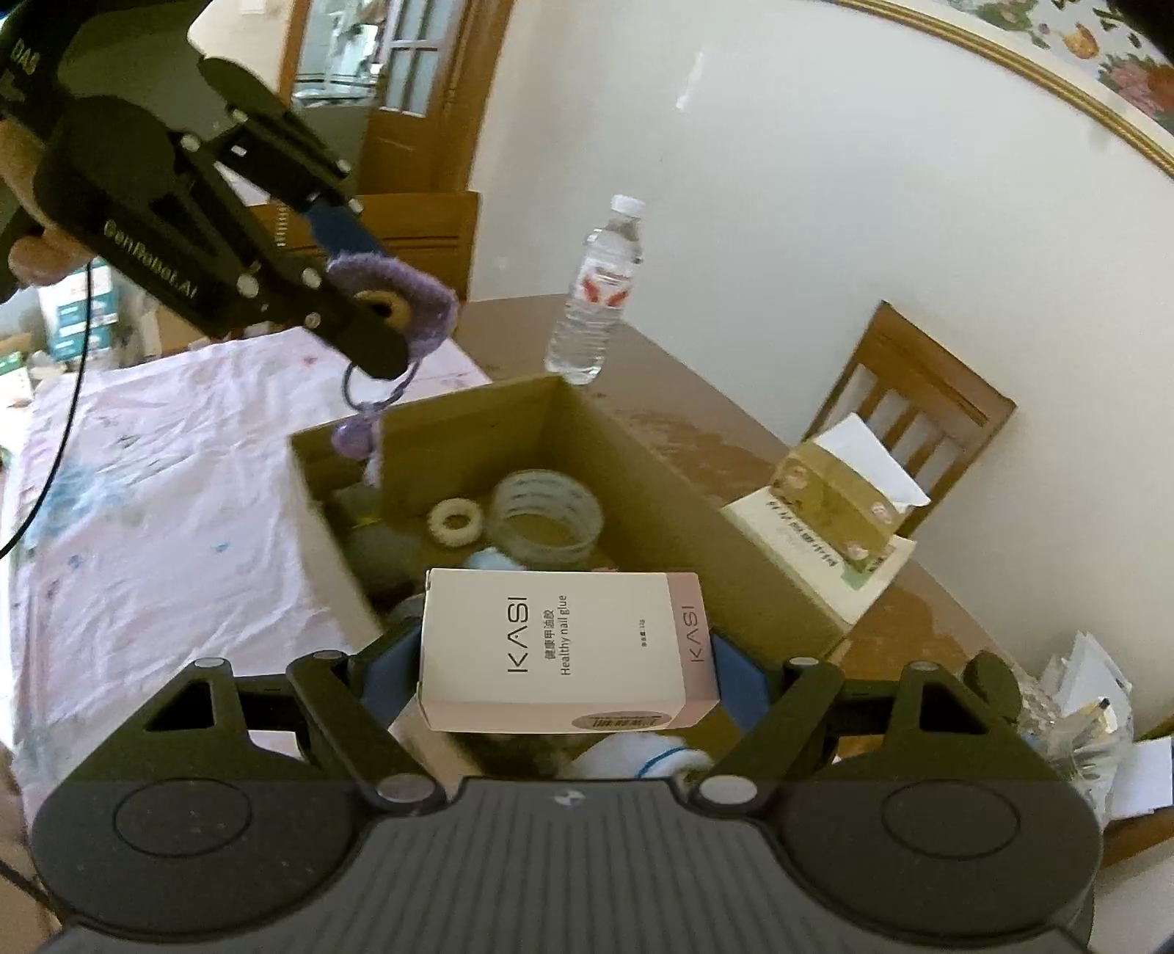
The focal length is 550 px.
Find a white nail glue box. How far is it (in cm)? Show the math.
Position in the image: (558, 650)
Edges: (421, 650), (712, 654)
Apparent size = sqrt((712 - 421)^2 + (654 - 650)^2) = 291 px
Real size ≈ 6.8 cm
Depth = focal length * real size / apparent size = 550 * 6.8 / 291 = 12.9 cm
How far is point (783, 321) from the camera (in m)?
1.242
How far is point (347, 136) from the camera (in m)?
2.100
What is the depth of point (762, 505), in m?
0.510
